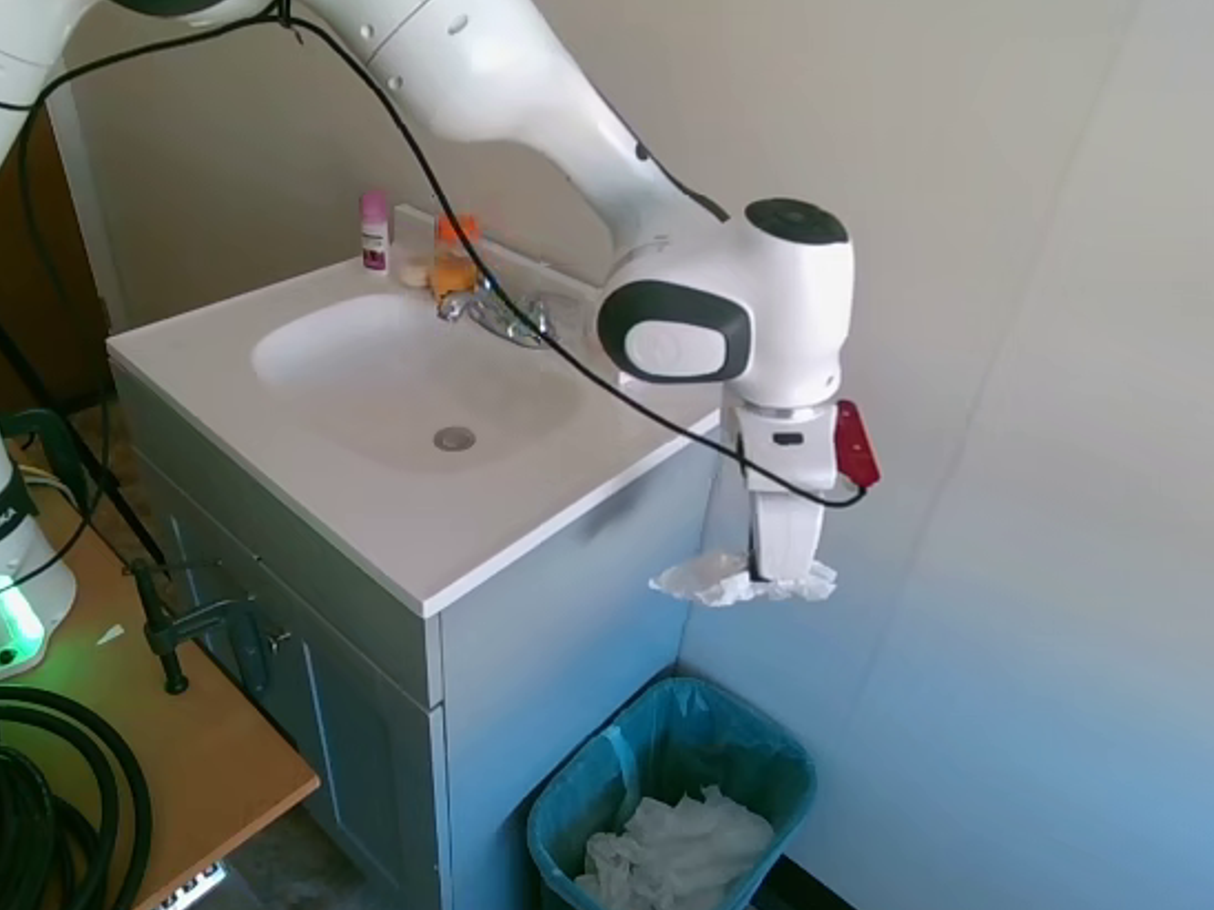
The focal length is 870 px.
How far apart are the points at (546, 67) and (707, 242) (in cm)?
15.4
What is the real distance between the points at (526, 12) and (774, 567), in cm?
41.1
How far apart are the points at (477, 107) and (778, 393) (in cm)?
28.2
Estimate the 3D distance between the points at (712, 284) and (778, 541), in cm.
19.1
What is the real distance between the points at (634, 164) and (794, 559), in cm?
31.6
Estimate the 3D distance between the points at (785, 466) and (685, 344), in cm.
11.1
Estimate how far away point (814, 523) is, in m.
0.62
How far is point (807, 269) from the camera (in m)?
0.56
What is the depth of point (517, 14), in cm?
50.9
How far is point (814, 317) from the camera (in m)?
0.58
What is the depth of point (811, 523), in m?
0.62
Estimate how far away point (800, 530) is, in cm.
62.2
